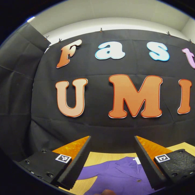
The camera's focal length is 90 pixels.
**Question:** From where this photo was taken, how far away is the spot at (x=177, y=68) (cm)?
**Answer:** 45.2 centimetres

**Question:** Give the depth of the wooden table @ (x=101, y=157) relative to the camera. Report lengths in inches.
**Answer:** 23.5 inches

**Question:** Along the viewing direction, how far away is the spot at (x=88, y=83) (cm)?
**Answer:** 65.1 centimetres

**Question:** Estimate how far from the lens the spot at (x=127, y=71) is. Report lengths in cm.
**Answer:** 58.4 centimetres

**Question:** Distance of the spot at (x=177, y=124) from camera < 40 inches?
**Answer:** Yes

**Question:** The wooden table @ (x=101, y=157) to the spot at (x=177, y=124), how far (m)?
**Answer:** 0.733 metres

